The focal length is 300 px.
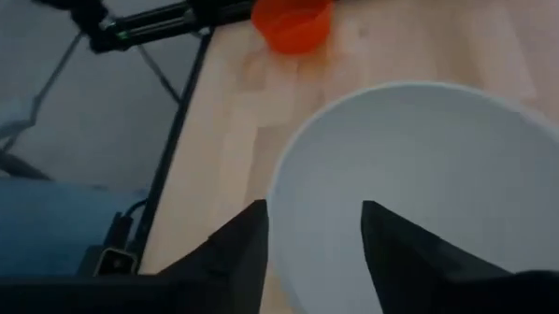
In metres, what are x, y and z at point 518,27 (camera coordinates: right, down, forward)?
(0.275, -0.149, 0.347)

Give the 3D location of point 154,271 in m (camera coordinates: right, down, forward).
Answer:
(-0.138, 0.126, 0.333)

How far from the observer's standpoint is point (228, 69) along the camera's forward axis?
473 millimetres

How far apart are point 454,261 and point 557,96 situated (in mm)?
338

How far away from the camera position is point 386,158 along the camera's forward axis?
0.666ft

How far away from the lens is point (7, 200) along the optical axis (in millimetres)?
567

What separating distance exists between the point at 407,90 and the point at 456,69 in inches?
8.66

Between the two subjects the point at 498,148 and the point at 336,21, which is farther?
the point at 336,21

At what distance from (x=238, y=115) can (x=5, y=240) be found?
0.493m

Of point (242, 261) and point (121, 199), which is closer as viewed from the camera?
point (242, 261)

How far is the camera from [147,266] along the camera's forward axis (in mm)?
339

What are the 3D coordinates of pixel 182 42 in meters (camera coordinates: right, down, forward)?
(-0.185, -0.219, 0.585)

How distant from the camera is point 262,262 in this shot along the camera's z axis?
0.091 metres

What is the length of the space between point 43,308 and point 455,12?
1.574ft

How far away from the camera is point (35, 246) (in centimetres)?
54.8

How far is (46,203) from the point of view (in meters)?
0.579

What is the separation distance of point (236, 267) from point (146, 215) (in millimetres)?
353

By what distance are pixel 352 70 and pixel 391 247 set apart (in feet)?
1.138

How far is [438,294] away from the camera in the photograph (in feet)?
0.192

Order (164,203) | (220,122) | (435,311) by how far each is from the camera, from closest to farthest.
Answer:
(435,311), (164,203), (220,122)

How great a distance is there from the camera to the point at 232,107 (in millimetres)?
426

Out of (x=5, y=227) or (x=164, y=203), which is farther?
(x=5, y=227)

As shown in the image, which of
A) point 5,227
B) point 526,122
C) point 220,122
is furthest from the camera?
point 5,227
